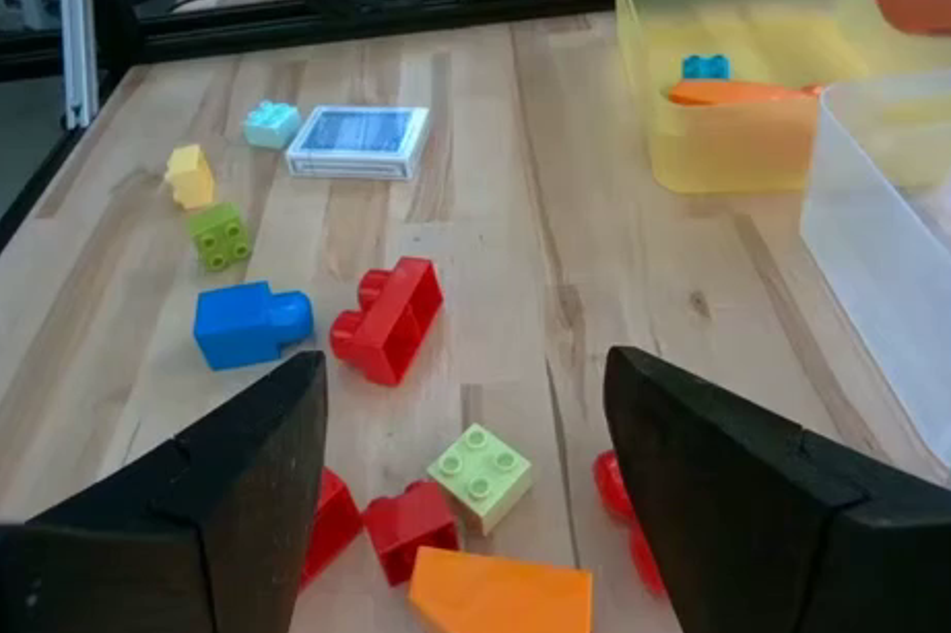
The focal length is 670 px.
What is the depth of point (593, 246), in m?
0.396
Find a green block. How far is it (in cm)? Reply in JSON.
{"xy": [483, 471], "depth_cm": 27.9}
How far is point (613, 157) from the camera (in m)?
0.456
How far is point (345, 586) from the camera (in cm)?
27.2
